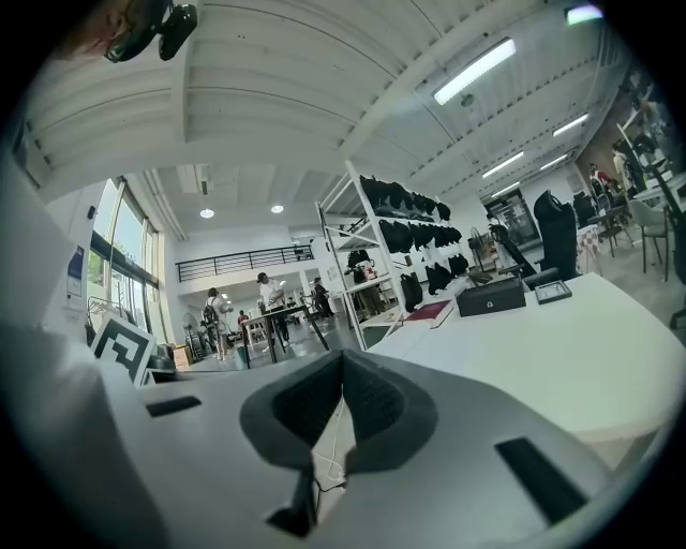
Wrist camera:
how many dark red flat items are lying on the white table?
there is one dark red flat item on the table.
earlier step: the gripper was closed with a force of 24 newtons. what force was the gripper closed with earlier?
it was closed with a force of 24 newtons.
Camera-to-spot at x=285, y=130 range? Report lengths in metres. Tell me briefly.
Around 1.46m.
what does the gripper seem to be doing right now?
approaching a white table, holding nothing
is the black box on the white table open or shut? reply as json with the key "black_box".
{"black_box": "shut"}
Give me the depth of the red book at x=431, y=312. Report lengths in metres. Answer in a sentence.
I'd say 0.61m.
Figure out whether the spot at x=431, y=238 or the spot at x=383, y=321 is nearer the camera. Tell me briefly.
The spot at x=383, y=321.
